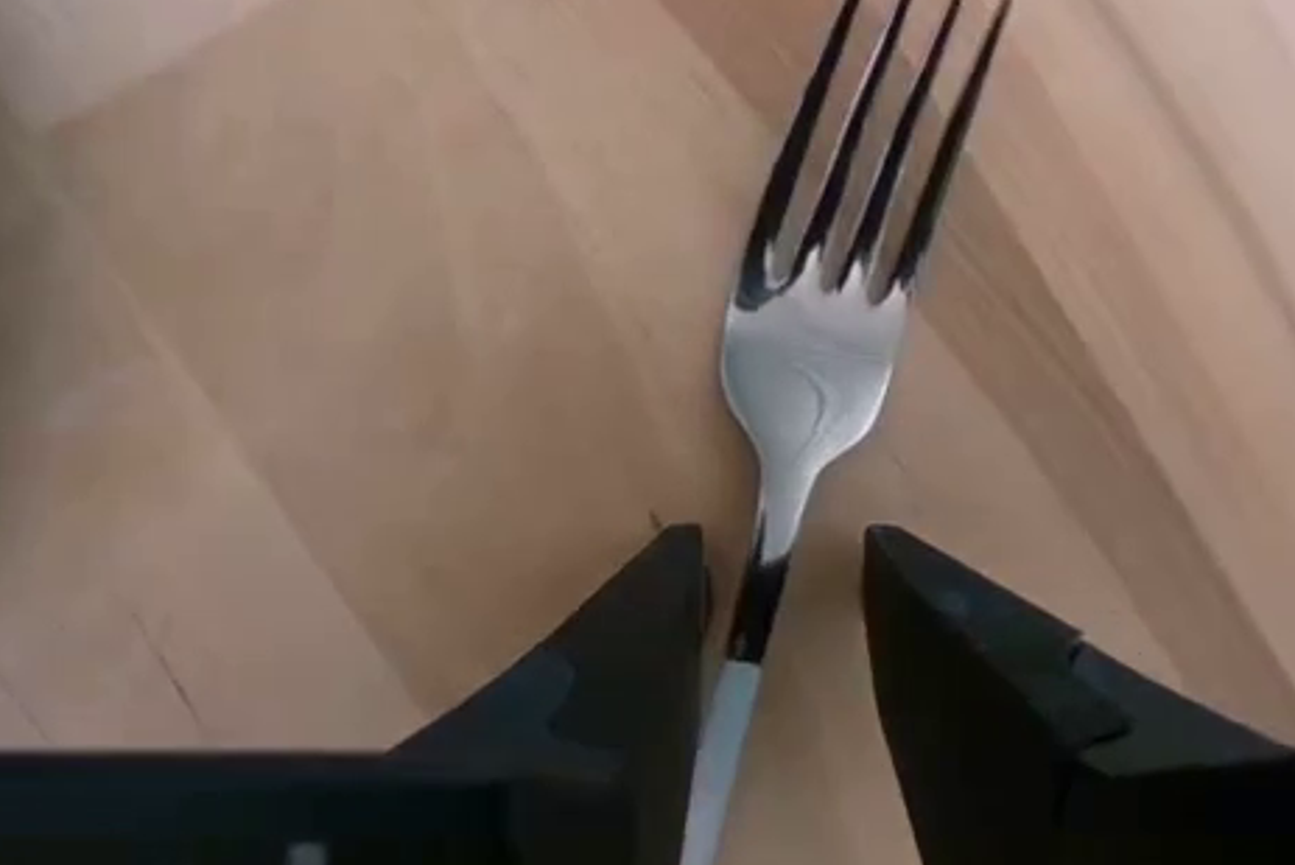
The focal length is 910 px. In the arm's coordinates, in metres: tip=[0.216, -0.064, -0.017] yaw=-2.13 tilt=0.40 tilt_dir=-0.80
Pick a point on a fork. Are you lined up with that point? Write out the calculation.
Fork: at (840, 314)
Spot straight below the gripper: (784, 551)
Offset right in the image ≈ 0.007 m
Offset up in the image ≈ 0.030 m
Image right, in the arm's axes = (cos(yaw), sin(yaw)) = (cos(-2.13), sin(-2.13)) = (-0.531, -0.848)
Image up, in the arm's axes = (-sin(yaw), cos(yaw)) = (0.848, -0.531)
Move = offset right × image right + offset up × image up = 0.007 × (-0.531, -0.848) + 0.030 × (0.848, -0.531) = (0.022, -0.022) m
Target = tip + move = (0.216, -0.064) + (0.022, -0.022) = (0.238, -0.086) m
Distance to move = √(0.022² + (-0.022)²) = 0.031 m
Lined up (within 0.02 m)? 0.031 ≥ 0.02, so no
